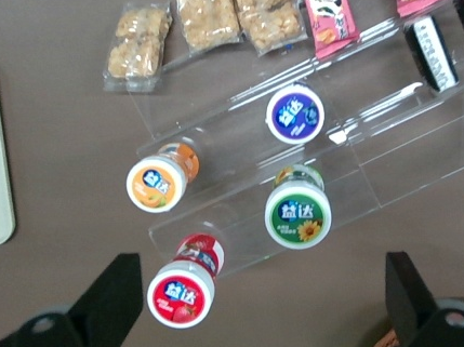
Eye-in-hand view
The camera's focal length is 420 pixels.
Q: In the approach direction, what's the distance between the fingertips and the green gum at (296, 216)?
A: 7.1 inches more.
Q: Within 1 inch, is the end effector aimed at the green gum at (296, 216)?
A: no
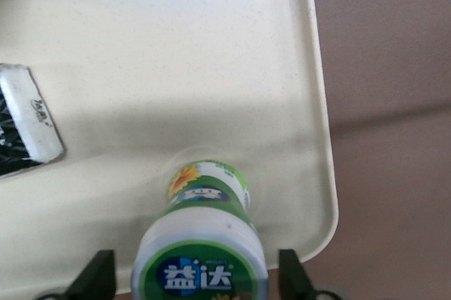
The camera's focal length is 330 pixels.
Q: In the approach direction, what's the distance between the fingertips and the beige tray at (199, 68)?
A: 1.6 inches more.
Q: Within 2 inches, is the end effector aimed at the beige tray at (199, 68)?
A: no
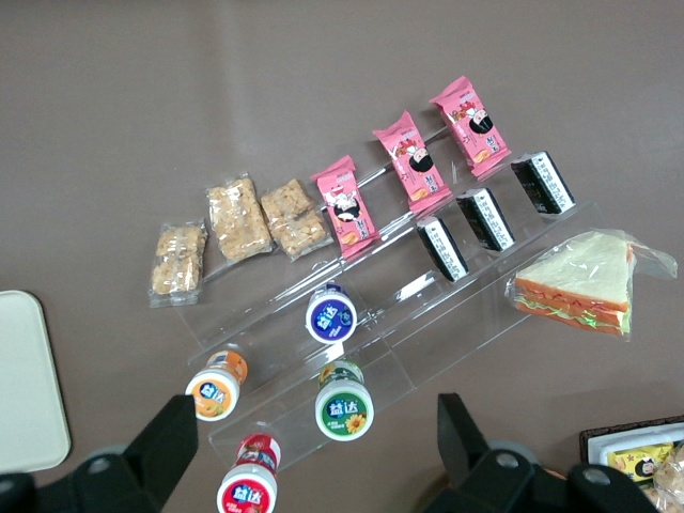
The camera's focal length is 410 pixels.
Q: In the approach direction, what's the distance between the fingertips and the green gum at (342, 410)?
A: 8.6 inches more.
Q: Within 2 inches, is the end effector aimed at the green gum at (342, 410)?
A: no
